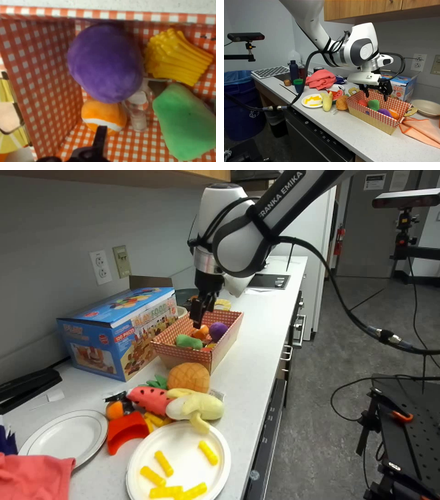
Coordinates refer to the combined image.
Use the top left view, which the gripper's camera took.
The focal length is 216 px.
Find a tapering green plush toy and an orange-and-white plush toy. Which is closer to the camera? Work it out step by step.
Tapering green plush toy: pixel (187, 123), depth ≈ 21.9 cm
Orange-and-white plush toy: pixel (103, 116), depth ≈ 25.3 cm
Comparison: 21.9 < 25.3
Closer: tapering green plush toy
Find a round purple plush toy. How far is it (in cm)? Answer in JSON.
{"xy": [107, 63], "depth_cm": 17.3}
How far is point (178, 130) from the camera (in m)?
0.224
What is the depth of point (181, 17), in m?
0.124
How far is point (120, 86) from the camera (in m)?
0.180
